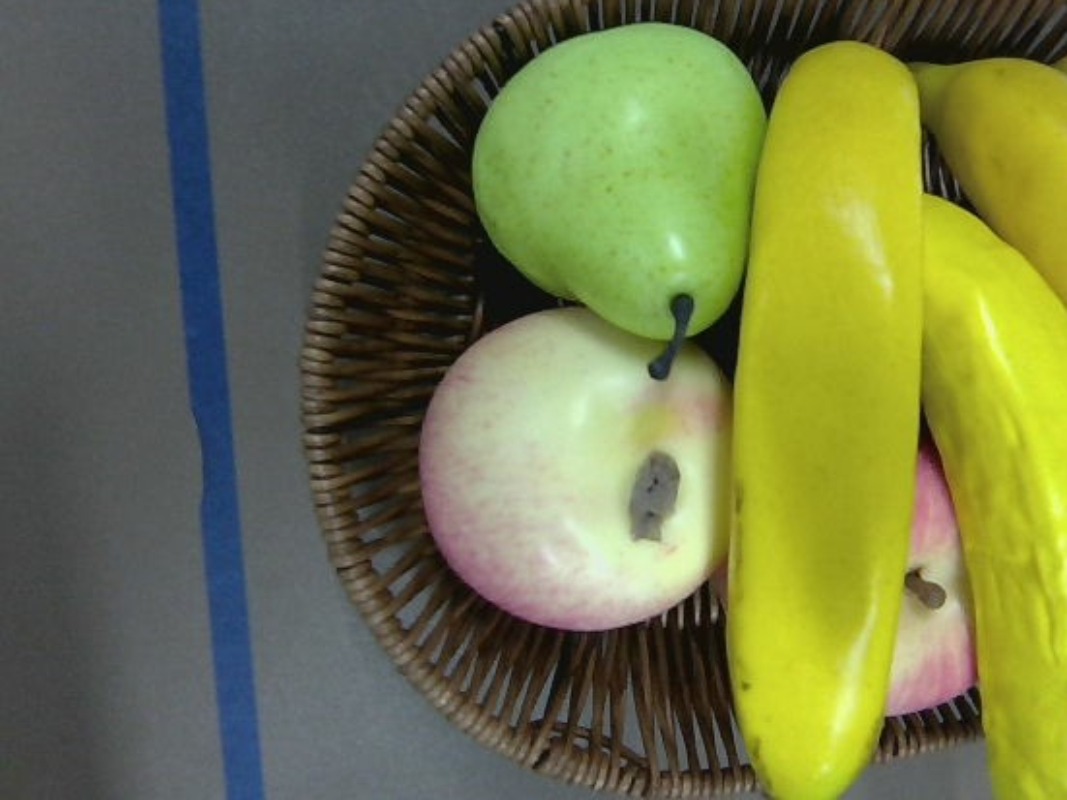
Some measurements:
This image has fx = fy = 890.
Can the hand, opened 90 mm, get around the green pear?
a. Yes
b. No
a
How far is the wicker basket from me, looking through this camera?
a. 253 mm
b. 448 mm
a
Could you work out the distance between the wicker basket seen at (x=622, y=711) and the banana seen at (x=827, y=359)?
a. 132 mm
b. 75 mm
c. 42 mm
a
